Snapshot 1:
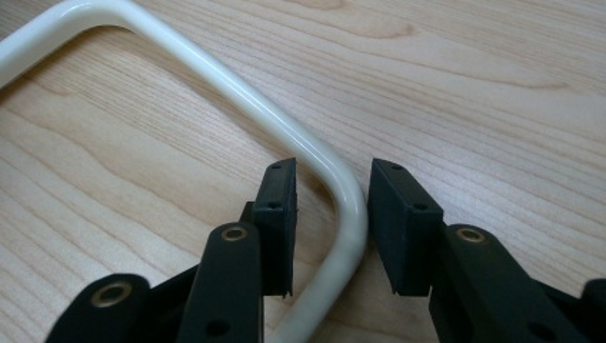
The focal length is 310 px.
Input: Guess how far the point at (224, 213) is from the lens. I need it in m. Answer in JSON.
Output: {"value_m": 0.114}
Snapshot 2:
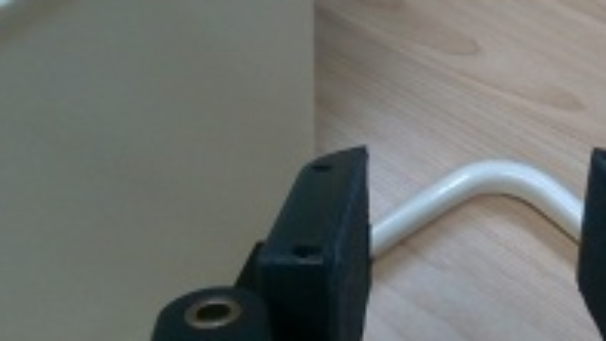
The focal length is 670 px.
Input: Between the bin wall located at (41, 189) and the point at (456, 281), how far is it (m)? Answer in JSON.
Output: {"value_m": 0.137}
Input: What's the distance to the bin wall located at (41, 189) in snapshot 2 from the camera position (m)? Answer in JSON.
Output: {"value_m": 0.136}
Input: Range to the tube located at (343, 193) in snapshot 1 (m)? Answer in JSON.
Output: {"value_m": 0.089}
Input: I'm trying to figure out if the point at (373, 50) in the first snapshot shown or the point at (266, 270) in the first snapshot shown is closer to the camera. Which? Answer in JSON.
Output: {"value": "point at (266, 270) in the first snapshot shown"}
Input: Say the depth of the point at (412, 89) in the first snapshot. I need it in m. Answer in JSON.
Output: {"value_m": 0.128}
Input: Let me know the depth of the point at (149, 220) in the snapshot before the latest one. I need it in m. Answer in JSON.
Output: {"value_m": 0.114}
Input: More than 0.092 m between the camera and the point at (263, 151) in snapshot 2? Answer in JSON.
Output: {"value": true}
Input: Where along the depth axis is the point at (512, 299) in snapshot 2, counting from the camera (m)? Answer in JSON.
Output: {"value_m": 0.216}
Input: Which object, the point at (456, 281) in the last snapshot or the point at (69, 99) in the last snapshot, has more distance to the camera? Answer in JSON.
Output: {"value": "point at (456, 281) in the last snapshot"}
